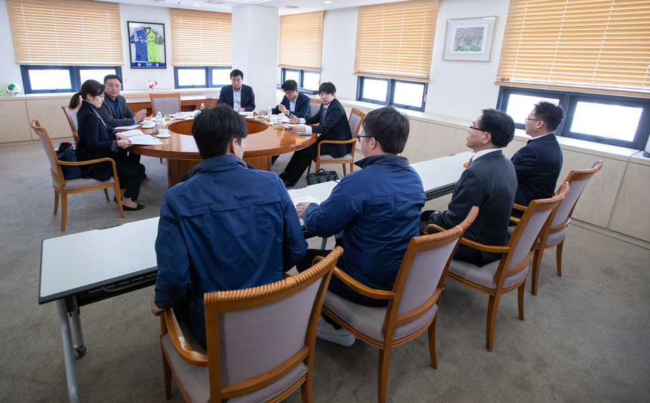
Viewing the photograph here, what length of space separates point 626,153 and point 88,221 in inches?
203

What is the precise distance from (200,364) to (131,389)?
2.99 ft

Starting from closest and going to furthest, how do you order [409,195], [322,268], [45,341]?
[322,268], [409,195], [45,341]

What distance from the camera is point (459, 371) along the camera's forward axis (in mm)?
1977

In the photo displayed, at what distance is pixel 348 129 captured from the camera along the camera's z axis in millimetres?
4516

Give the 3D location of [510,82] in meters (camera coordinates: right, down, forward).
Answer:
(2.25, -1.45, 4.52)

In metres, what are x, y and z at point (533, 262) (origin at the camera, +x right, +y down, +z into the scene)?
(1.50, 0.44, 2.68)

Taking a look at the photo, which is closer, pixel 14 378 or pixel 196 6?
pixel 14 378

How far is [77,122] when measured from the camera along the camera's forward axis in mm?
3648

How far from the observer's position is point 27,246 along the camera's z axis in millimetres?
2957

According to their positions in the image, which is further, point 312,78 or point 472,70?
point 312,78

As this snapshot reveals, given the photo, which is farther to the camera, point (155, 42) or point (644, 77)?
point (155, 42)

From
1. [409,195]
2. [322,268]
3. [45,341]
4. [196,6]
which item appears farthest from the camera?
[196,6]

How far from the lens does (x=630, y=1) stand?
3531 mm

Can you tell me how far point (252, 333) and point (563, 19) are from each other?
4.66 metres

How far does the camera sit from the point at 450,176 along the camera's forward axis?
293 cm

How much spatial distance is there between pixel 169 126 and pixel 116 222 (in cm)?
129

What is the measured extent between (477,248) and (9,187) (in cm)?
485

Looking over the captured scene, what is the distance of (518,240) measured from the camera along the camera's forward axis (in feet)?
6.32

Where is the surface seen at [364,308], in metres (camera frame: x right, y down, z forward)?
(0.18, 0.49, 1.69)

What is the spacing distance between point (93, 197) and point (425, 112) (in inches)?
180

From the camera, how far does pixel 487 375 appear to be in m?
1.96

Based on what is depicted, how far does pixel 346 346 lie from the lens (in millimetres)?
2115
